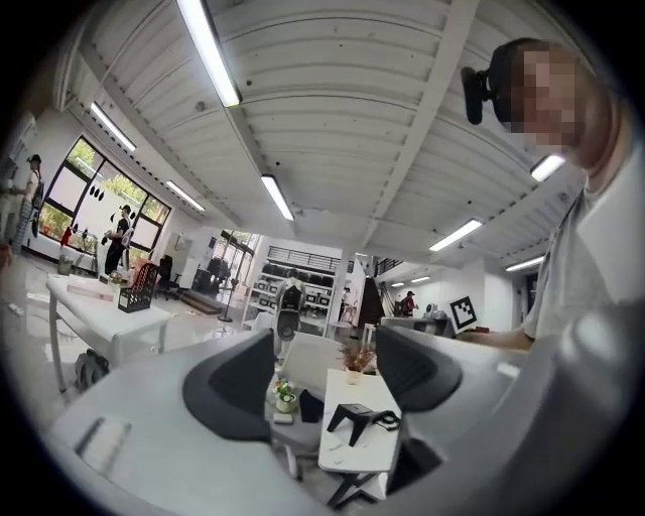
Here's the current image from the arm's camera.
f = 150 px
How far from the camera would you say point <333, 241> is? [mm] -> 4326 millimetres.
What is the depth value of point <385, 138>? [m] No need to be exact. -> 1.37 metres.
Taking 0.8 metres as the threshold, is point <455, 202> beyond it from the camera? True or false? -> True.
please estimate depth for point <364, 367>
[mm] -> 732 millimetres.
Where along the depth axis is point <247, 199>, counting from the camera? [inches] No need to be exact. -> 125 inches.
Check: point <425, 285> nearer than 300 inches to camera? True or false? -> True.
